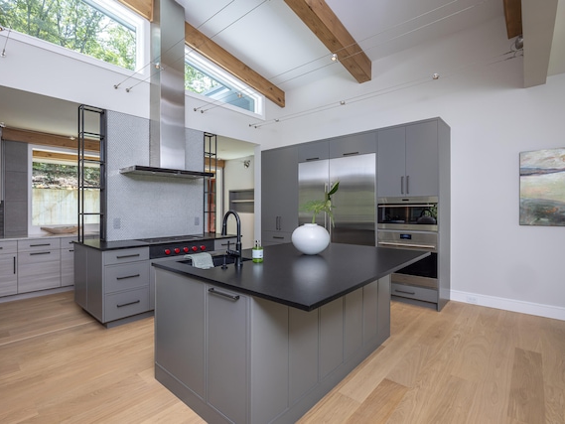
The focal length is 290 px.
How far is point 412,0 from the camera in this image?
331 centimetres

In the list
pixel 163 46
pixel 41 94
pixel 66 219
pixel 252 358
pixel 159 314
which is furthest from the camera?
pixel 66 219

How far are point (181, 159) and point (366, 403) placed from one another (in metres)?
3.35

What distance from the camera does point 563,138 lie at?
3.13m

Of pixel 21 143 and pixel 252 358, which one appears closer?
pixel 252 358

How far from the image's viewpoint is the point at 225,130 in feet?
15.9

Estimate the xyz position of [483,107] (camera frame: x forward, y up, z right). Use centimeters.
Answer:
(356, 127, 243)

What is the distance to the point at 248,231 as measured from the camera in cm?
645

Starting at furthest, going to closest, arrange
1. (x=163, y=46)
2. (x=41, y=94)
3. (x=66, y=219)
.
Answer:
1. (x=66, y=219)
2. (x=163, y=46)
3. (x=41, y=94)

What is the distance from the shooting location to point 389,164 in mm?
3737

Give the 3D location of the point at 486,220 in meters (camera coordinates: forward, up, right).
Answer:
(3.59, -0.11, 2.48)

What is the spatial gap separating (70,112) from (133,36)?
133 centimetres

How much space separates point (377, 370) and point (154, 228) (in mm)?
3083

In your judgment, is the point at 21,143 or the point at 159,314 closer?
the point at 159,314

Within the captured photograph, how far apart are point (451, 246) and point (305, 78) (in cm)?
362

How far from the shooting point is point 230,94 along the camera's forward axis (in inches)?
199

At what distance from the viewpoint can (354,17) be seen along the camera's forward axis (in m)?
3.62

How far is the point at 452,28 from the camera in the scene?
3.71m

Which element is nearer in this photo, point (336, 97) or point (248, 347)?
point (248, 347)

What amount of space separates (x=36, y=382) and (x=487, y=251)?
457cm

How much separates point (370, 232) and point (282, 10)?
10.2 ft

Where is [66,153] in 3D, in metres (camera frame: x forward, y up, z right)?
(4.62, 0.95, -3.51)

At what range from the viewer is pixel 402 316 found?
10.8 ft
